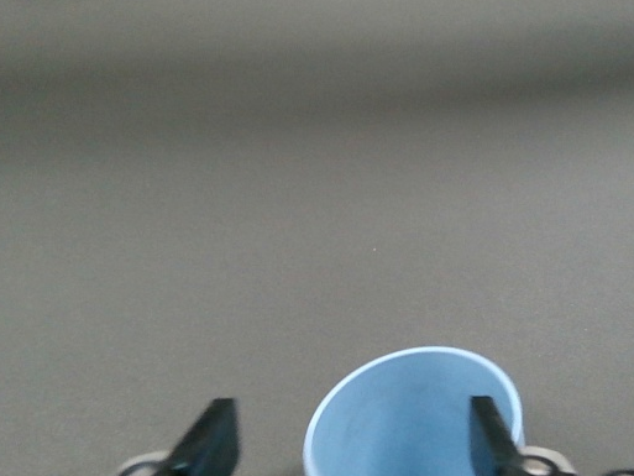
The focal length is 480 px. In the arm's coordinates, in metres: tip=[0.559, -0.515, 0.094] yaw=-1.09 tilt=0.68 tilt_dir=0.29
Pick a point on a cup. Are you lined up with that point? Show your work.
Cup: at (387, 449)
Going straight down, the gripper lands at: (347, 453)
Error right in the picture ≈ 0.018 m
Error up in the picture ≈ 0.004 m
Picture right, in the arm's axes = (cos(yaw), sin(yaw)) = (cos(-1.09), sin(-1.09)) = (0.462, -0.887)
Picture up, in the arm's axes = (-sin(yaw), cos(yaw)) = (0.887, 0.462)
Move = error right · picture right + error up · picture up = 0.018 · (0.462, -0.887) + 0.004 · (0.887, 0.462) = (0.012, -0.014) m
New position = tip + move = (0.559, -0.515) + (0.012, -0.014) = (0.571, -0.529) m
Distance to move = √(0.012² + (-0.014)²) = 0.018 m
Lined up (within 0.02 m)? 0.018 < 0.02, so yes
